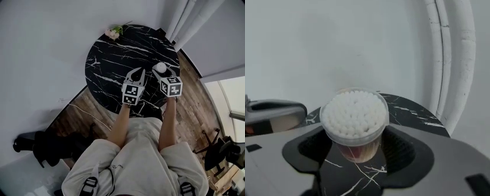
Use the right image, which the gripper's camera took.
> What distance is pixel [434, 109] from the camera at?
0.681 m
> What distance is pixel [393, 33] from the camera at?
0.613 m
> What distance is pixel [418, 109] from the camera at?
0.448 m
> What distance is pixel [362, 85] from the camera at?
0.727 m
> What distance is pixel [345, 86] from the camera at?
0.685 m
